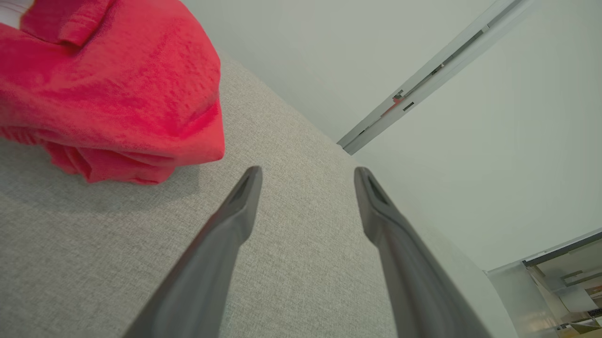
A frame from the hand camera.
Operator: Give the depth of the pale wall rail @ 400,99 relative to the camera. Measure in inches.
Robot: 26.5 in or so.
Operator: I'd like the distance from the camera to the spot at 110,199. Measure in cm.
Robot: That's 15.8 cm.
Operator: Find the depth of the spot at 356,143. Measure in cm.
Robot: 77.6 cm.
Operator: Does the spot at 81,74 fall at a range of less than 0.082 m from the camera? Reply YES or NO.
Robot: NO.
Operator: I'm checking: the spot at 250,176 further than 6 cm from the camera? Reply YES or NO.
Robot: YES.
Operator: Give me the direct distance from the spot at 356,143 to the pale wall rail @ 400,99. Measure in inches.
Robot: I'd say 7.5 in.
